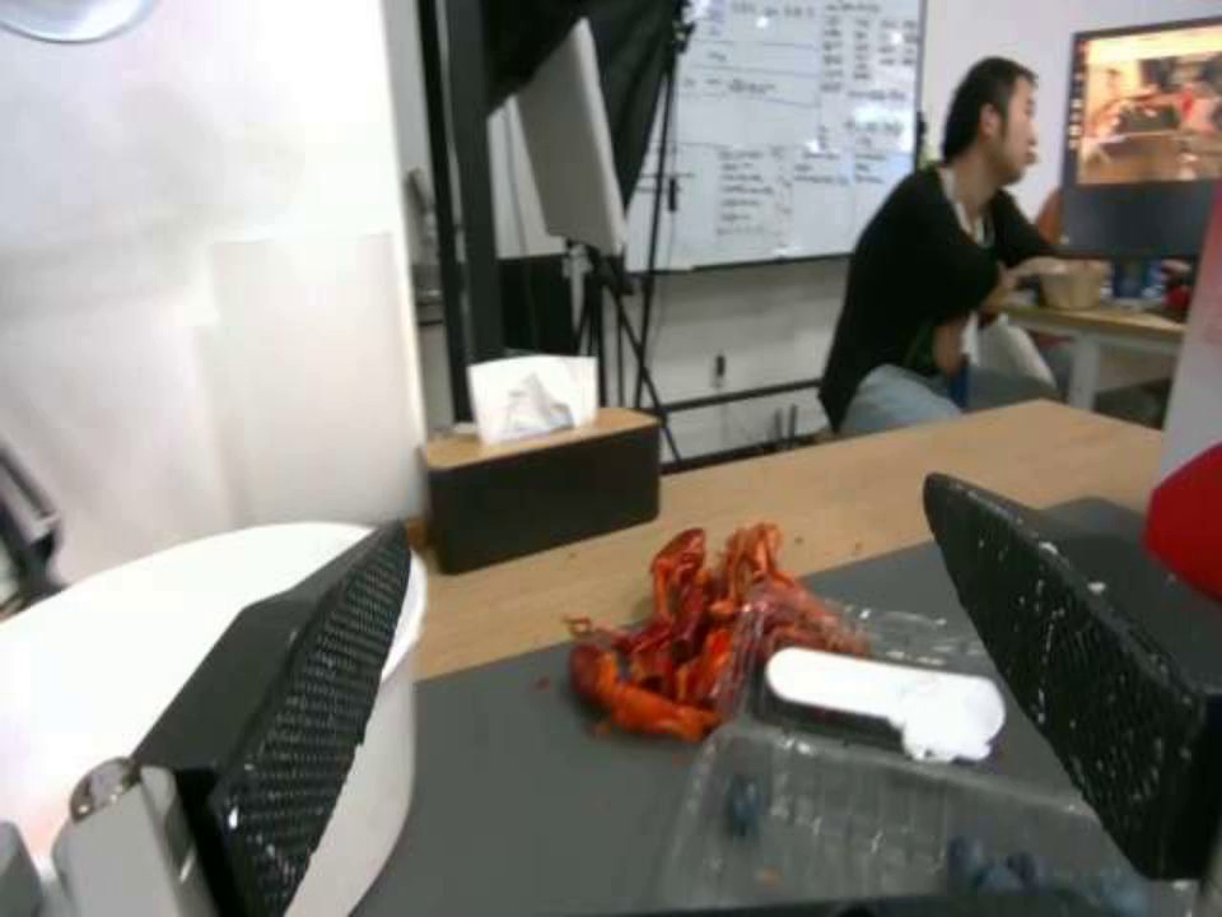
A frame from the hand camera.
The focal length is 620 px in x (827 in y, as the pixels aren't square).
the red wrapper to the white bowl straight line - 341 mm.
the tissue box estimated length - 227 mm.
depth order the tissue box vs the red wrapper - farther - The tissue box.
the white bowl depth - 347 mm.
